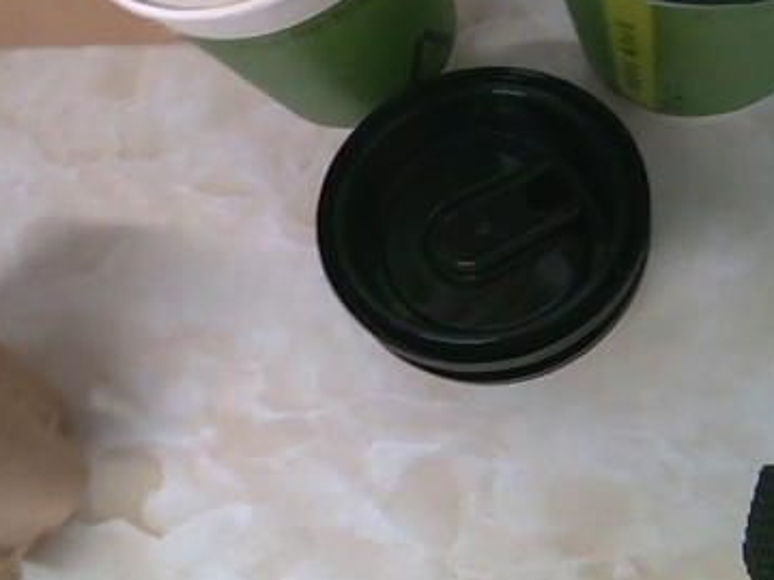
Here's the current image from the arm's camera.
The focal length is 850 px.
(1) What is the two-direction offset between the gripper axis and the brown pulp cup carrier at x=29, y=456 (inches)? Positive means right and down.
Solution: [-3.4, 3.8]
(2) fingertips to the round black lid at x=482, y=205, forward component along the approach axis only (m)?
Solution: 0.150
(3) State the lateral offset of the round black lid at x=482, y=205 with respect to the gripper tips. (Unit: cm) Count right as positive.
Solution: 4.2
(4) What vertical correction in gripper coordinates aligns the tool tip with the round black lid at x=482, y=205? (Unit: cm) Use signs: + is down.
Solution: 3.8
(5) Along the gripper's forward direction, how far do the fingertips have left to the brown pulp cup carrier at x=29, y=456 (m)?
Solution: 0.111
